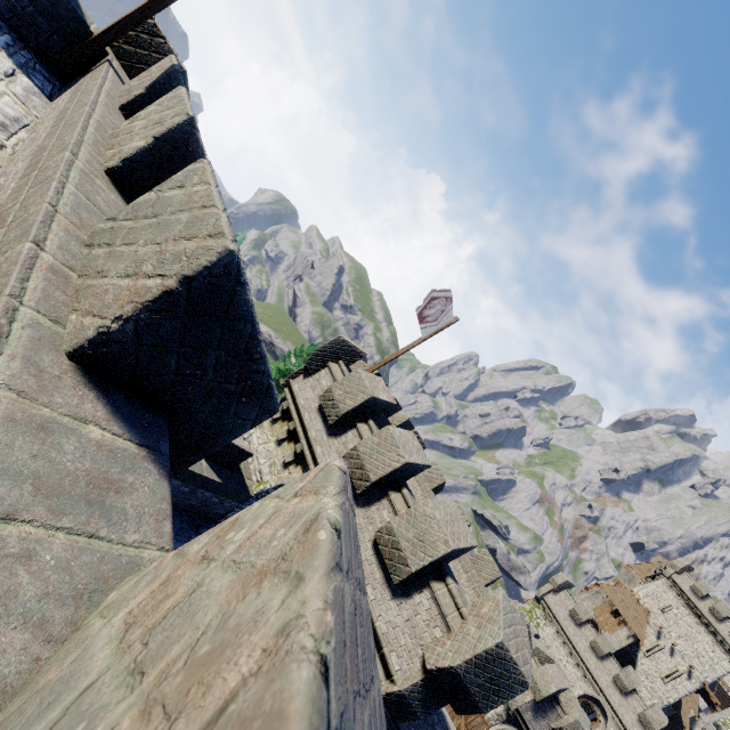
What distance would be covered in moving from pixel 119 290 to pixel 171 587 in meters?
1.50

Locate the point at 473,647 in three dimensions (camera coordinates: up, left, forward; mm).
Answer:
(-6024, -2325, 7789)

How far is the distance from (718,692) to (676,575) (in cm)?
5615

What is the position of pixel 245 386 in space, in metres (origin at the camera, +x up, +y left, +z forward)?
(-0.14, 0.76, 2.34)

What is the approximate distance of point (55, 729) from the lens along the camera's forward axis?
2.38 ft

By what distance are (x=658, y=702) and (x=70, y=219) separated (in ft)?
223

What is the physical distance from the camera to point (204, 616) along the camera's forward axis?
806 millimetres

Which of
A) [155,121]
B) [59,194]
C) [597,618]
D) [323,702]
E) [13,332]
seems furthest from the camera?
[597,618]

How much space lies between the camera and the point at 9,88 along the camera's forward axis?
188 inches

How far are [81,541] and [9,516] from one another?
0.25 m

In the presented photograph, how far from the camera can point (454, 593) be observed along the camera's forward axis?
882 centimetres

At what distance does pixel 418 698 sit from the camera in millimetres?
8117

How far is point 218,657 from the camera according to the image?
0.65 m

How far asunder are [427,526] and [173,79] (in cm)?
1005

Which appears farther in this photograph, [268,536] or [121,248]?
[121,248]

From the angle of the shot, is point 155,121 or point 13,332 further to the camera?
point 155,121

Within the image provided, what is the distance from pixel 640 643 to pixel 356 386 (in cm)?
5700

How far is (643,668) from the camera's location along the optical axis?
4481 cm

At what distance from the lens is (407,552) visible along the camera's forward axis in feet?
30.1

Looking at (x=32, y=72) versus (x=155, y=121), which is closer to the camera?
(x=155, y=121)

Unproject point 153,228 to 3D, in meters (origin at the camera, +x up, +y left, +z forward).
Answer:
(0.81, 1.25, 2.16)

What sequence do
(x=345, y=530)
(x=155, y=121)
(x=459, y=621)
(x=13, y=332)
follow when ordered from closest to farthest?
1. (x=345, y=530)
2. (x=13, y=332)
3. (x=155, y=121)
4. (x=459, y=621)

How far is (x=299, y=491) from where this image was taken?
4.03 ft
